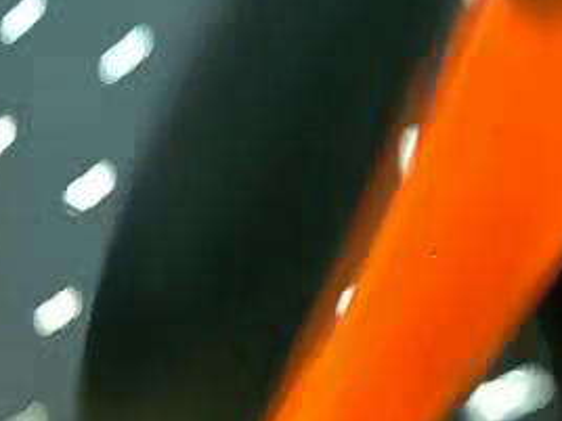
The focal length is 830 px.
- Which is nearer to us in this shot, the spot at pixel (47, 160) or the spot at pixel (393, 394)?
= spot at pixel (393, 394)
- What's the distance between the pliers at (420, 285) and the spot at pixel (47, 160) in metres? No need to be exact. Leave out the unit.
= 0.07
- I'd like the distance from the camera to the pliers at (420, 285). Answer in metres. No need to be exact. Leave out the unit.
= 0.09
